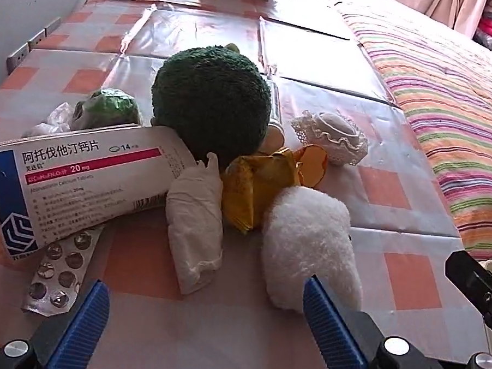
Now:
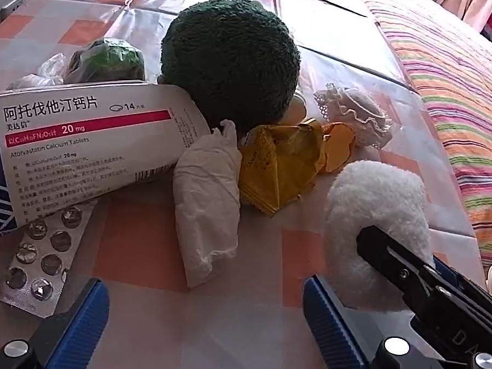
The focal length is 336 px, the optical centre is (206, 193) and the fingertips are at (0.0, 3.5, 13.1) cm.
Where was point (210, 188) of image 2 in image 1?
[195, 210]
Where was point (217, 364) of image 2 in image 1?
[209, 359]
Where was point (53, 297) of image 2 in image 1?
[68, 305]
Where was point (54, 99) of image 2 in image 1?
[63, 144]
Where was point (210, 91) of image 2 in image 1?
[194, 130]
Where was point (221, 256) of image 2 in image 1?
[207, 266]
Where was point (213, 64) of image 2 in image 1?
[193, 106]
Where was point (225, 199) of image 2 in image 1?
[208, 219]
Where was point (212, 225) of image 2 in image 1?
[199, 241]
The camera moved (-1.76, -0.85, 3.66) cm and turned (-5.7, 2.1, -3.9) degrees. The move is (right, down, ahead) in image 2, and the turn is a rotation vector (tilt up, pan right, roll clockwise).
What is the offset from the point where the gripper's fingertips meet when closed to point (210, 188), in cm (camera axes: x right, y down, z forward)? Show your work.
In image 1: (195, 210)
Lens distortion: small
With the camera's turn undone = (195, 210) rotated by (5.7, -2.1, 3.9) degrees = (183, 175)
Disparity in x = 183 - 210 = -27 px
Pixels from centre = 183 - 206 = -23 px
Depth = (focal length × move right - pixels from centre × move ahead) / disparity = (336 × (-1.76) - (-23) × 3.66) / (-27) = (-591.36 - (-84.18)) / (-27) = -507.18 / (-27) = 18.8 cm
Right of the camera = (x - centre x) × depth / focal length = (210 - 206) × 18.8 / 336 = 0.2 cm
Down from the camera = (y - centre y) × depth / focal length = (188 - 193) × 18.8 / 336 = -0.3 cm
From the fingertips = (right, down, depth) - fingertips = (0.2, -0.3, 18.8) - (0.0, 3.5, 13.1) = (0.2, -3.8, 5.7) cm
Between the fingers? no
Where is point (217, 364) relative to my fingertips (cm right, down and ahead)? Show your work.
In image 1: (209, 359)
Lens distortion: large, but it has little effect on this depth
With the camera's turn undone = (209, 359) rotated by (5.7, -2.1, 3.9) degrees = (187, 319)
Disparity in y = 319 - 364 = -45 px
Pixels from centre = 319 - 193 = 126 px
Depth = (focal length × move down - pixels from centre × move ahead) / disparity = (336 × (-0.85) - 126 × 3.66) / (-45) = (-285.6 - 461.16) / (-45) = -746.76 / (-45) = 16.6 cm
Right of the camera ≈ 0.6 cm
Down from the camera ≈ 9.3 cm
From the fingertips = (right, down, depth) - fingertips = (0.6, 9.3, 16.6) - (0.0, 3.5, 13.1) = (0.6, 5.8, 3.5) cm
Between the fingers? no
